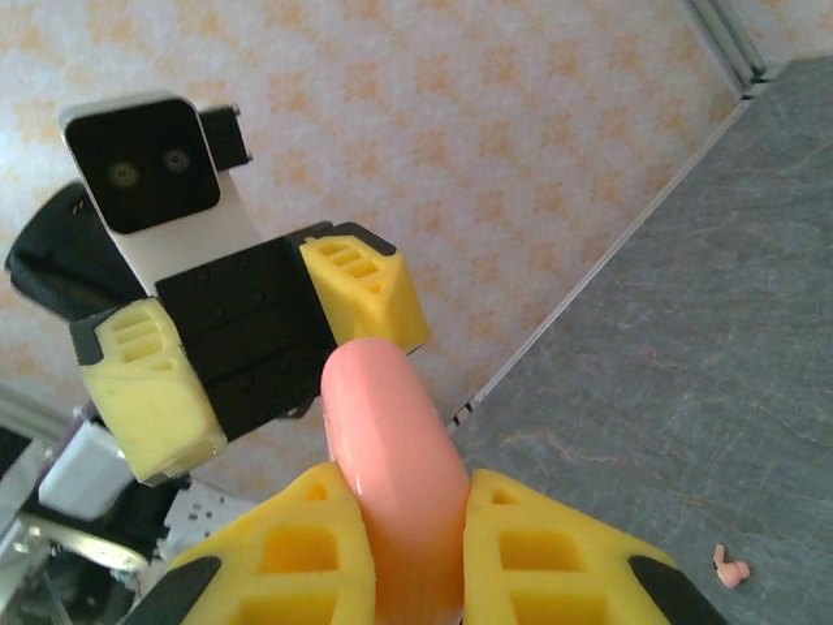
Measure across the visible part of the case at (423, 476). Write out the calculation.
True span ≈ 1.8 cm
Opposite edges: (357, 496), (464, 465)
Span in the image = √((464 − 357)² + (496 − 465)²) = 111 px
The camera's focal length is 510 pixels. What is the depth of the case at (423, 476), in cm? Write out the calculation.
Distance from the camera = focal length × true span ÷ span in the image = 510 × 1.8 ÷ 111 = 8.3 cm
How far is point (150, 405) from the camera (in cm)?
12.8
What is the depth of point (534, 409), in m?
0.660
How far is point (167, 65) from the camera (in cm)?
59.1
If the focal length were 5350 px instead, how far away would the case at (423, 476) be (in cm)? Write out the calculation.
Distance from the camera = focal length × true span ÷ span in the image = 5350 × 1.8 ÷ 111 = 86.8 cm
